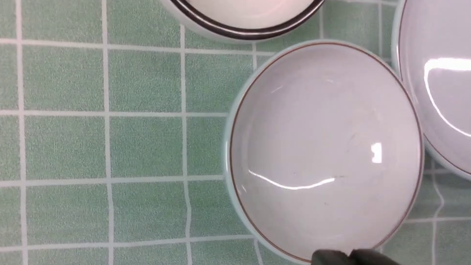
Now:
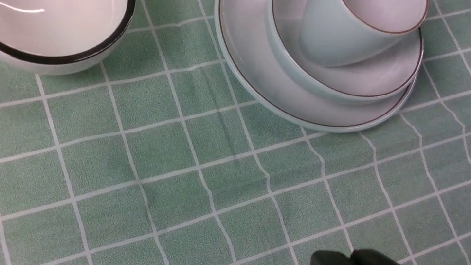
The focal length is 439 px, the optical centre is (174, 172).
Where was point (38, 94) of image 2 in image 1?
[177, 44]
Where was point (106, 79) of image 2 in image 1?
[253, 47]
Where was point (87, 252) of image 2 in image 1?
[185, 236]
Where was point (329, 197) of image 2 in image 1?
[429, 240]
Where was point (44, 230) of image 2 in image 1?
[148, 202]
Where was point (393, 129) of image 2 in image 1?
out of view
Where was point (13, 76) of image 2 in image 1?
[156, 15]
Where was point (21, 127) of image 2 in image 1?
[151, 80]
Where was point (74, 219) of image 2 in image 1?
[180, 199]
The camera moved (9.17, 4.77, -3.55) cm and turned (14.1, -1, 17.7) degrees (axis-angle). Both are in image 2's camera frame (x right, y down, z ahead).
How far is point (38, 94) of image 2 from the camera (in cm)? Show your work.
Match in image 1: (177, 44)
Lens distortion: small
With the camera's turn undone = (177, 44) rotated by (-14.1, 1, -17.7) degrees = (163, 158)
Disparity in x = 163 − 38 = 125 px
Pixels from centre = 163 − 174 = -11 px
Depth = (focal length × move right − pixels from centre × move ahead) ÷ disparity = (439 × 9.17 − (-11) × (-3.55)) ÷ 125 = (4025.63 − 39.05) ÷ 125 = 3986.58 ÷ 125 = 31.9 cm
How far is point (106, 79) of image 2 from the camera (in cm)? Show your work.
Match in image 1: (253, 47)
Lens distortion: small
With the camera's turn undone = (253, 47) rotated by (-14.1, 1, -17.7) degrees = (233, 138)
Disparity in x = 233 − 106 = 127 px
Pixels from centre = 233 − 174 = 59 px
Depth = (focal length × move right − pixels from centre × move ahead) ÷ disparity = (439 × 9.17 − 59 × (-3.55)) ÷ 127 = (4025.63 − (-209.45)) ÷ 127 = 4235.08 ÷ 127 = 33.3 cm
